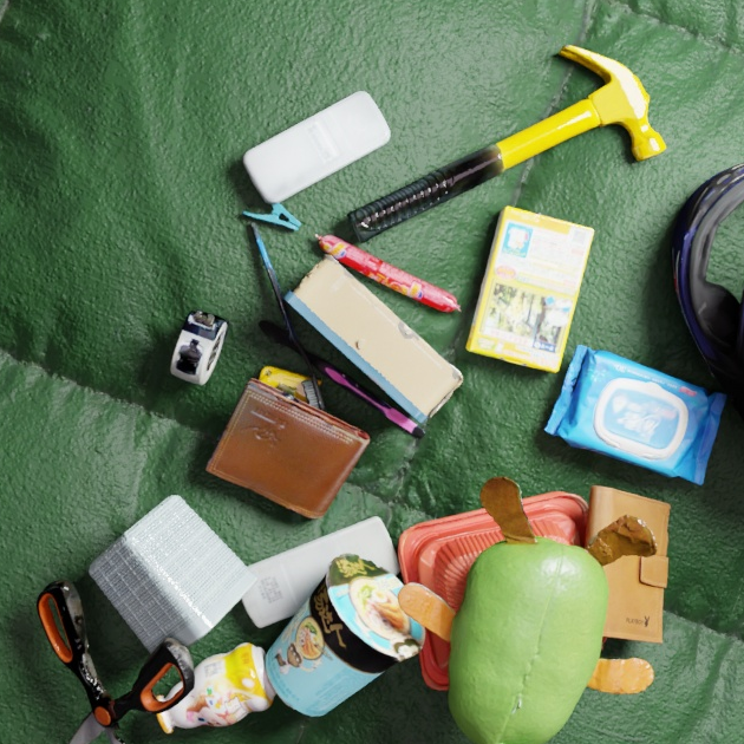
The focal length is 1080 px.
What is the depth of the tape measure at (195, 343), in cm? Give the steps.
Endpoints: (210, 313), (186, 381)
Actual size: about 6.6 cm
Apparent size = sqrt((210 - 186)^2 + (381 - 313)^2) = 72 px
Depth = focal length * actual size / apparent size = 1080 * 6.6 / 72 = 99.0 cm
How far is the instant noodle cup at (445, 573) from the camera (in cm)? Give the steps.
Endpoints: (584, 499), (421, 676)
Actual size: about 22.1 cm
Apparent size = sqrt((584 - 421)^2 + (676 - 499)^2) = 241 px
Depth = focal length * actual size / apparent size = 1080 * 22.1 / 241 = 99.0 cm
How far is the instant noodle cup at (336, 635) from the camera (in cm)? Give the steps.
Endpoints: (397, 577), (299, 713)
Actual size: about 15.1 cm
Apparent size = sqrt((397 - 299)^2 + (713 - 577)^2) = 168 px
Depth = focal length * actual size / apparent size = 1080 * 15.1 / 168 = 97.1 cm
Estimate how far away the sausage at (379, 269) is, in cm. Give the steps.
Endpoints: (316, 239), (460, 310)
Actual size: about 15.1 cm
Apparent size = sqrt((460 - 316)^2 + (310 - 239)^2) = 161 px
Depth = focal length * actual size / apparent size = 1080 * 15.1 / 161 = 101.3 cm
